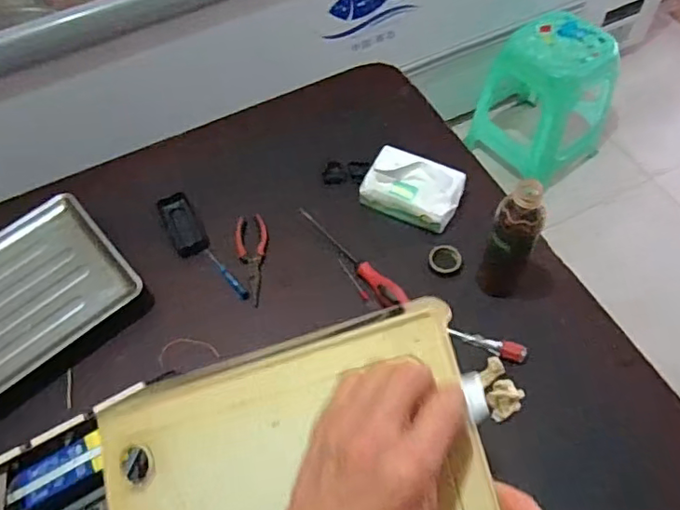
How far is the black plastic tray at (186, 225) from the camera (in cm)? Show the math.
Edge pixels: (170, 195), (196, 254)
Physical size parallel to the image plane ≈ 10.4 cm
Size in pixels = √((196 − 170)² + (254 − 195)²) = 64 px
Focal length ≈ 560 px
Distance from the camera = focal length × physical size ÷ size in pixels = 560 × 10.4 ÷ 64 = 91.0 cm
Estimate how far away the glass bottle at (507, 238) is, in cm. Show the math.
Edge pixels: (532, 179), (493, 296)
Physical size parallel to the image plane ≈ 16.3 cm
Size in pixels = √((532 − 493)² + (296 − 179)²) = 123 px
Distance from the camera = focal length × physical size ÷ size in pixels = 560 × 16.3 ÷ 123 = 74.2 cm
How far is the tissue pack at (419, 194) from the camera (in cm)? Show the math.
Edge pixels: (367, 172), (458, 206)
Physical size parallel to the image plane ≈ 15.2 cm
Size in pixels = √((458 − 367)² + (206 − 172)²) = 97 px
Distance from the camera = focal length × physical size ÷ size in pixels = 560 × 15.2 ÷ 97 = 87.8 cm
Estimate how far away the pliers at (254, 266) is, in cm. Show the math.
Edge pixels: (256, 213), (256, 307)
Physical size parallel to the image plane ≈ 14.3 cm
Size in pixels = 307 − 213 = 94 px
Distance from the camera = focal length × physical size ÷ size in pixels = 560 × 14.3 ÷ 94 = 85.2 cm
